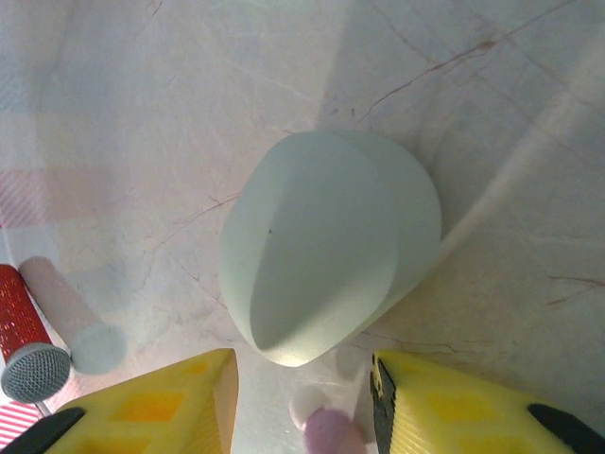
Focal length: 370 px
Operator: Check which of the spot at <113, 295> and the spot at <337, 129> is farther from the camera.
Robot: The spot at <113, 295>
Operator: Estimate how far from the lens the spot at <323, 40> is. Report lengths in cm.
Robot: 9.2 centimeters
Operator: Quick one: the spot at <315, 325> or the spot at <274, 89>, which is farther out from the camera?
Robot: The spot at <274, 89>
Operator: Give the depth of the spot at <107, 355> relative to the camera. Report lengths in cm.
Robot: 26.6 centimeters
